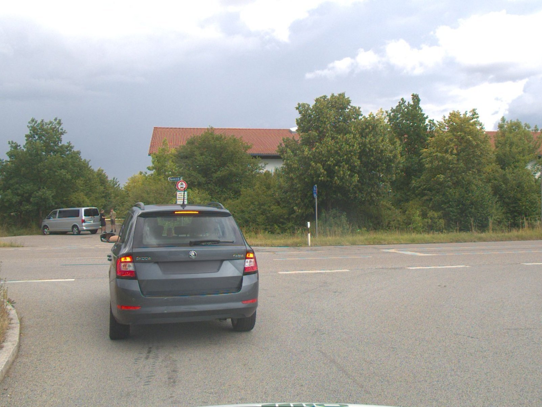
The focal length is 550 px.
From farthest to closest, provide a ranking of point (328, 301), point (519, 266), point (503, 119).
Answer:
point (503, 119), point (519, 266), point (328, 301)

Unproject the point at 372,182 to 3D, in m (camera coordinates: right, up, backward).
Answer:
(6.14, 1.18, -32.94)

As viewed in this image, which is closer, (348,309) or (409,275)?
(348,309)

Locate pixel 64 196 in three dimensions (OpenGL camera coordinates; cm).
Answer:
(-1844, 56, -4914)

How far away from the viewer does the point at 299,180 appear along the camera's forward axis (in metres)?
31.9

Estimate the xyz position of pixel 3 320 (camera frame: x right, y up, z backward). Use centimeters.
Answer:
(-310, -129, -637)

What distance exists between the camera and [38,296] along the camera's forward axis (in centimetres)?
920

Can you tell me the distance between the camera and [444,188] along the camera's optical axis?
1354 inches

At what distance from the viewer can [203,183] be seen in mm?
38964

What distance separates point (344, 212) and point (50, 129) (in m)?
27.4

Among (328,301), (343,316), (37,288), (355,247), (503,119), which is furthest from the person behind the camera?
(503,119)

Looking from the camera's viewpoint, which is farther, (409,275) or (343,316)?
(409,275)

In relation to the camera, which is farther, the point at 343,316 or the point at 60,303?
the point at 60,303

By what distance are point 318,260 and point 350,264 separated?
5.44ft

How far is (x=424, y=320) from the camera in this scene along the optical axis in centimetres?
707

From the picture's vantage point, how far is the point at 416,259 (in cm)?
1497

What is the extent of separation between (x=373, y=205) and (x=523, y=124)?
16181 millimetres

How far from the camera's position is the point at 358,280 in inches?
420

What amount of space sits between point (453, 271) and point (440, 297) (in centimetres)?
334

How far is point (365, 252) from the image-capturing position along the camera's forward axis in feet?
60.2

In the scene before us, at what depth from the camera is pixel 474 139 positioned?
34.8m

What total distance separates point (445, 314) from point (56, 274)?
922 cm

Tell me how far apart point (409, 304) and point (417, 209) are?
27699 millimetres
